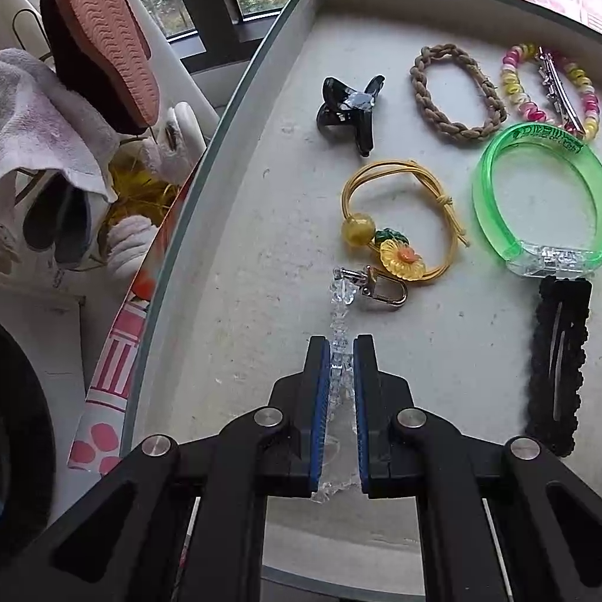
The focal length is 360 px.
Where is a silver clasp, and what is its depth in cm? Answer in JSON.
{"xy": [367, 279], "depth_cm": 14.2}
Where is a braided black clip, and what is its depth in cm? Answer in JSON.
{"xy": [347, 107], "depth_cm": 15.0}
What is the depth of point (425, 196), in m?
0.156
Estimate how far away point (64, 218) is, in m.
0.493
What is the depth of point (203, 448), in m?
0.071
